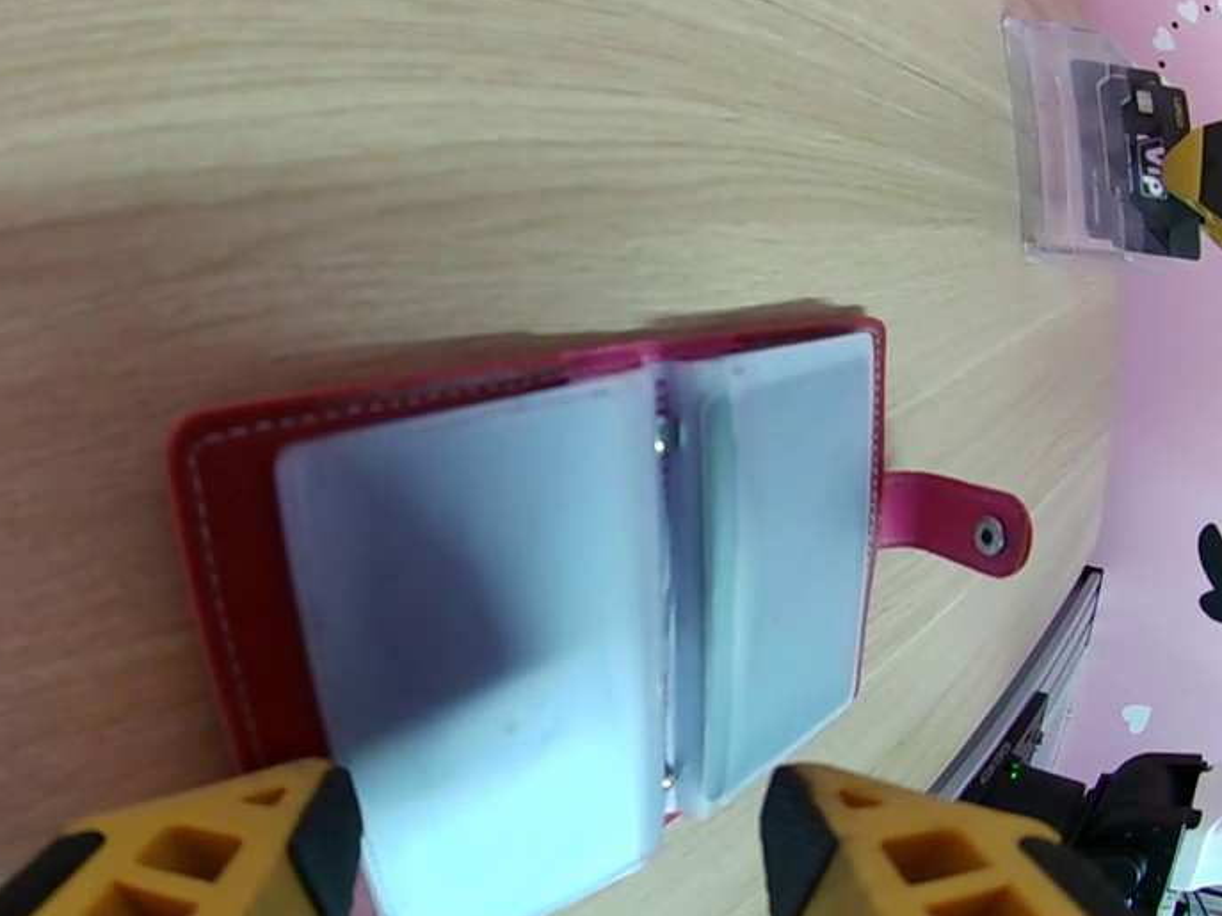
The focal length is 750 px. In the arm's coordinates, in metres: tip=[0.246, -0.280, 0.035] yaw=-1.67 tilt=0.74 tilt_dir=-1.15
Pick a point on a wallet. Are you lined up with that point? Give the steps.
Wallet: at (518, 589)
Where the gripper would land, going straight down: (489, 749)
Error right in the picture ≈ 0.006 m
Error up in the picture ≈ 0.025 m
Picture right, in the arm's axes = (cos(yaw), sin(yaw)) = (cos(-1.67), sin(-1.67)) = (-0.099, -0.995)
Picture up, in the arm's axes = (-sin(yaw), cos(yaw)) = (0.995, -0.099)
Move = error right × picture right + error up × picture up = 0.006 × (-0.099, -0.995) + 0.025 × (0.995, -0.099) = (0.024, -0.008) m
Target = tip + move = (0.246, -0.280) + (0.024, -0.008) = (0.270, -0.288) m
Length of the move = √(0.024² + (-0.008)²) = 0.025 m
Lined up (within 0.02 m)? 0.025 ≥ 0.02, so no
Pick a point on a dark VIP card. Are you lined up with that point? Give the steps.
Dark VIP card: at (1130, 111)
Where the gripper would land, going straight down: (489, 749)
Error right in the picture ≈ 0.290 m
Error up in the picture ≈ 0.172 m
Picture right, in the arm's axes = (cos(yaw), sin(yaw)) = (cos(-1.67), sin(-1.67)) = (-0.099, -0.995)
Picture up, in the arm's axes = (-sin(yaw), cos(yaw)) = (0.995, -0.099)
Move = error right × picture right + error up × picture up = 0.290 × (-0.099, -0.995) + 0.172 × (0.995, -0.099) = (0.142, -0.306) m
Target = tip + move = (0.246, -0.280) + (0.142, -0.306) = (0.388, -0.586) m
Length of the move = √(0.142² + (-0.306)²) = 0.337 m
Lined up (within 0.02 m)? 0.337 ≥ 0.02, so no
